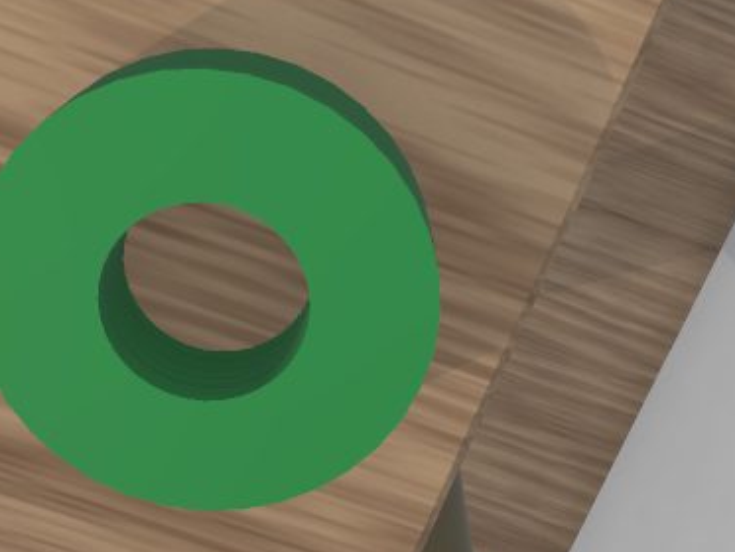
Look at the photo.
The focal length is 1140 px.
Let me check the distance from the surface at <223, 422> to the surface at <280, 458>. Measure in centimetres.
1.1 cm.

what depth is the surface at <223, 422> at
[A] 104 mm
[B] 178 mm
B

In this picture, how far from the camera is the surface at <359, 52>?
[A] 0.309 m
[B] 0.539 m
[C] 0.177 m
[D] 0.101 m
C

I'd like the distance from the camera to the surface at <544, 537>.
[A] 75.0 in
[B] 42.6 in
B

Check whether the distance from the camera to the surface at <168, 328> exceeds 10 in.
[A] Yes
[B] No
B

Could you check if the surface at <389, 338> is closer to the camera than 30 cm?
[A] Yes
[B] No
A

